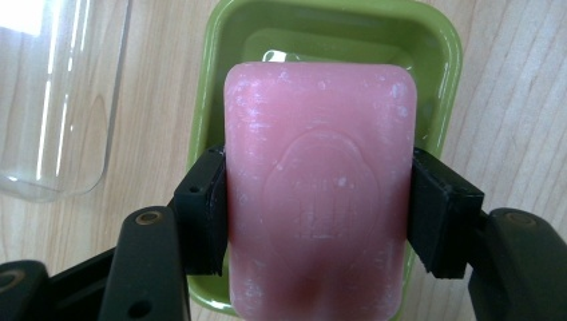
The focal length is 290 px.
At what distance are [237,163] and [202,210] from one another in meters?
0.014

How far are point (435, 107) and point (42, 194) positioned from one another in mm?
213

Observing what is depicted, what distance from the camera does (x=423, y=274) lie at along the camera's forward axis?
0.143 meters

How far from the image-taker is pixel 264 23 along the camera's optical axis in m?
0.116

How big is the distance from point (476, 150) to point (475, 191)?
0.082 meters

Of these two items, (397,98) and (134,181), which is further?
(134,181)

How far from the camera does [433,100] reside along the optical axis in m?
0.102

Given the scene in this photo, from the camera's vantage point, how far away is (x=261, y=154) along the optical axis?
0.231 feet

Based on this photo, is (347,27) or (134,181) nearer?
(347,27)

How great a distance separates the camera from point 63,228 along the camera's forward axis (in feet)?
0.564

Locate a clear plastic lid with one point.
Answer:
(54,99)

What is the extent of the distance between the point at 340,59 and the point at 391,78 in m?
0.059

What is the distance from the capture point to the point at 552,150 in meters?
0.130

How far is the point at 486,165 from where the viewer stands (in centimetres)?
13.4

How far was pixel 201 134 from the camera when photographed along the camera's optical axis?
0.114 metres

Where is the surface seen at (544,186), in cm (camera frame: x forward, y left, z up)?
(13.2, -12.0, -1.2)

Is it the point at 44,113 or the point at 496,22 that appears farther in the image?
the point at 44,113

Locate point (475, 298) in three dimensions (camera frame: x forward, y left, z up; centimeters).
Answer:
(6.8, -4.5, -3.3)

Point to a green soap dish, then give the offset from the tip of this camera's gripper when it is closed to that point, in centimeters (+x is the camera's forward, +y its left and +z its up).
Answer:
[441, 60], offset (-1.3, -4.4, 3.6)
